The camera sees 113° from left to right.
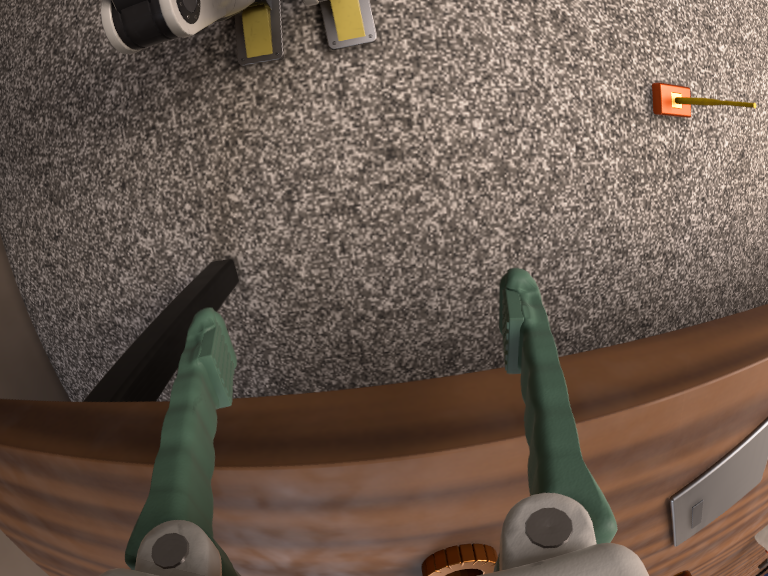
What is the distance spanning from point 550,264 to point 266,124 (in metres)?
0.796

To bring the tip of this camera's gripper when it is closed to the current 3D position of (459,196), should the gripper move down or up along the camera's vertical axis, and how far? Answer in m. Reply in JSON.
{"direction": "up", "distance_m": 0.232}

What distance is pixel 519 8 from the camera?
2.350 feet

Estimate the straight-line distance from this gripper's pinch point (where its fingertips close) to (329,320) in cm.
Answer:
85.4

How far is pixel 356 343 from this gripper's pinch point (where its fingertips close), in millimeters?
885

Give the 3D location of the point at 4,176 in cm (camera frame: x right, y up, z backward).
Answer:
(-119.6, 35.1, -77.9)

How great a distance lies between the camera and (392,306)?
1.008m

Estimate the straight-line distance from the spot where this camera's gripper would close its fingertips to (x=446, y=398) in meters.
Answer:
0.070

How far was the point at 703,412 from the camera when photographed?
0.585ft

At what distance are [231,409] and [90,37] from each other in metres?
1.093

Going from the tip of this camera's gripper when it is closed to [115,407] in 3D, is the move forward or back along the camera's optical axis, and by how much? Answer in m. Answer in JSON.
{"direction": "forward", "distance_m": 0.044}

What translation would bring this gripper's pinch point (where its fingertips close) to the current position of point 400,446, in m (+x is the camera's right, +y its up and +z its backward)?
(0.018, -0.062, -0.001)

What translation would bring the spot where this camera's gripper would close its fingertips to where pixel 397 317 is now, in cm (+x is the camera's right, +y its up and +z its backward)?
(4.6, -6.3, -84.5)

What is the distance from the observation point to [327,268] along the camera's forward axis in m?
0.959

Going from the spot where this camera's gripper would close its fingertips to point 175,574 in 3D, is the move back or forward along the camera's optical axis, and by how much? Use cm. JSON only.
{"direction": "back", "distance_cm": 12.1}

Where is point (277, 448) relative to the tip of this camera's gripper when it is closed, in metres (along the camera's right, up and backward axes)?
(-0.044, -0.068, -0.007)

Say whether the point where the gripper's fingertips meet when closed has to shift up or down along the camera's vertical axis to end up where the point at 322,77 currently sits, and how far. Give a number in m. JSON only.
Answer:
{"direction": "up", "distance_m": 0.483}

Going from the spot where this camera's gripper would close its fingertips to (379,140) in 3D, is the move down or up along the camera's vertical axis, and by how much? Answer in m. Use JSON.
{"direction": "up", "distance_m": 0.348}

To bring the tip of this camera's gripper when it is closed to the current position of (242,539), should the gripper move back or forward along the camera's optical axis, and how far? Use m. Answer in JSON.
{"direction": "forward", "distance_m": 0.024}

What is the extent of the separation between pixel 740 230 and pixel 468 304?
105.8cm
